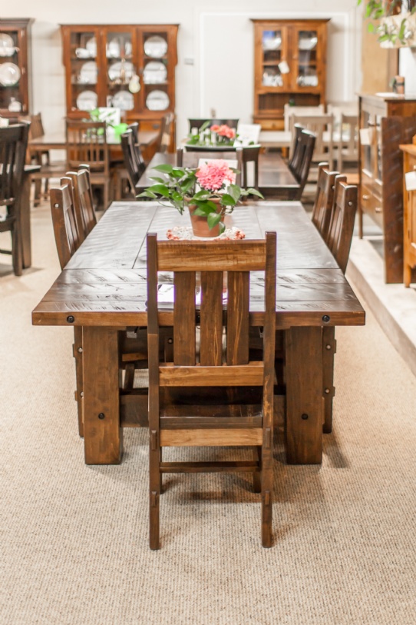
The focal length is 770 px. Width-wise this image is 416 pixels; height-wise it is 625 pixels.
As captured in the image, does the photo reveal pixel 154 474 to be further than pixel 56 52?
No

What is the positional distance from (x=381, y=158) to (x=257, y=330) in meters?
1.94

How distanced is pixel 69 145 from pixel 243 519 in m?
5.53

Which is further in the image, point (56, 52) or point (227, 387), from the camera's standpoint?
point (56, 52)

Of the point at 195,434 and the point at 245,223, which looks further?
the point at 245,223

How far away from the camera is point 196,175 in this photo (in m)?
2.77

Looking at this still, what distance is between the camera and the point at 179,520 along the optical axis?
2.37m

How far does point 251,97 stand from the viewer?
384 inches

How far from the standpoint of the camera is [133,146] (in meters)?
5.68

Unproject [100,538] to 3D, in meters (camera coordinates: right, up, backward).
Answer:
(-0.32, -0.66, -2.28)

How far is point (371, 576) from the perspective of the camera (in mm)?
2088

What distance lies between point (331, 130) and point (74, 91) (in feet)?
12.2

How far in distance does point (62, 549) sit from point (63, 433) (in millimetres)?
811

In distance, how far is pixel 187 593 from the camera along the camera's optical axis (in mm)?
2018

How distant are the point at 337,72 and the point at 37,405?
25.0ft

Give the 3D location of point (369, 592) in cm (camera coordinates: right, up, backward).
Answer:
(42, -73, -202)

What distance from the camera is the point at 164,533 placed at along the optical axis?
230 centimetres

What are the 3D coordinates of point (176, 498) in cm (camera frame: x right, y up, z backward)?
(-10, -60, -249)

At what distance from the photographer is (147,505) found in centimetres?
245

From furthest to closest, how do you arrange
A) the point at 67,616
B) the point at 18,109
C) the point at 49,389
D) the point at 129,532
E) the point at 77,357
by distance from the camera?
the point at 18,109
the point at 49,389
the point at 77,357
the point at 129,532
the point at 67,616

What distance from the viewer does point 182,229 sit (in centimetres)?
293

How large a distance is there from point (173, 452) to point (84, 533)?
62 centimetres

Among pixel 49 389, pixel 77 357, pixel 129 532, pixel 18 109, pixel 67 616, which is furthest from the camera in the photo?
pixel 18 109
